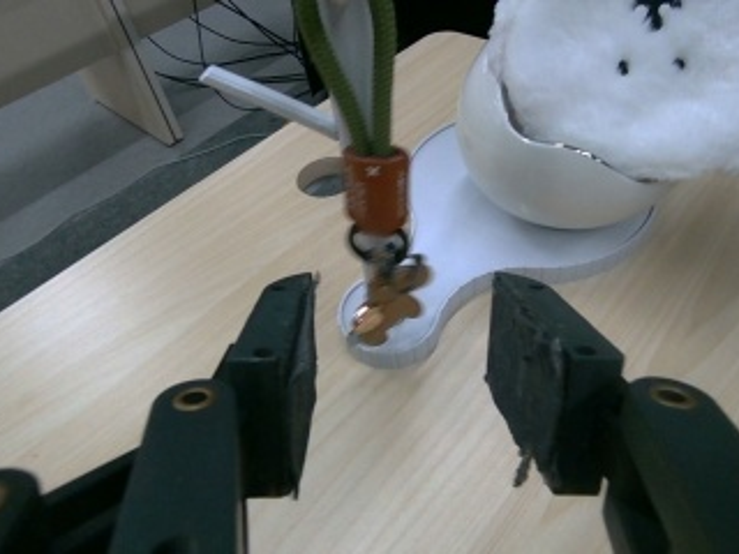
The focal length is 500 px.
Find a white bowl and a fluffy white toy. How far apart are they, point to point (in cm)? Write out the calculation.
White bowl: at (557, 188), depth: about 25.5 cm
Fluffy white toy: at (661, 84), depth: about 23.3 cm
Offset across the image: about 6.1 cm
Depth offset = 25.5 - 23.3 = 2.2 cm
Total distance = sqrt(offset across the image^2 + depth offset^2) = sqrt(6.1^2 + 2.2^2) = 6.5 cm
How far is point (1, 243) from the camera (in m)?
1.413
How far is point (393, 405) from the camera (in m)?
0.260
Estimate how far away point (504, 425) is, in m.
0.246
